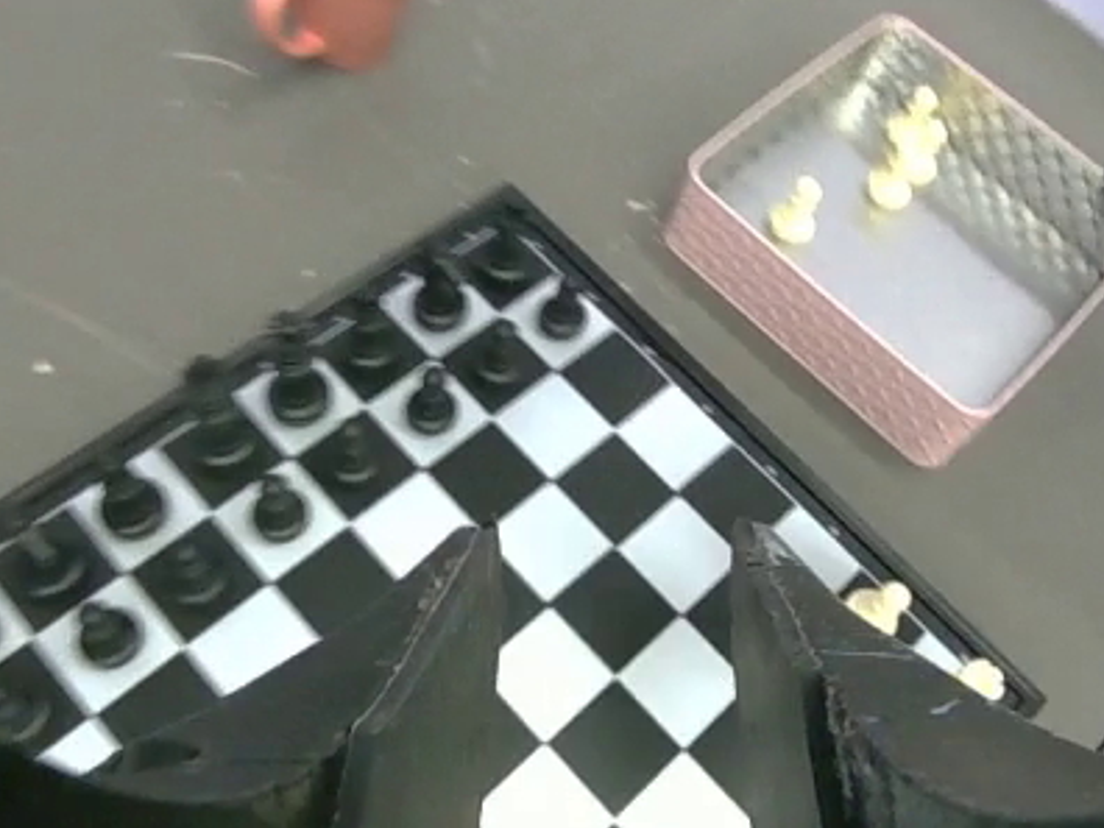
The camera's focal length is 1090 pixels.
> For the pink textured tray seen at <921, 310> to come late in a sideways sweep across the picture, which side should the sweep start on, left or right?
left
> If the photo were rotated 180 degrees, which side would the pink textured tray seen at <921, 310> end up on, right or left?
left
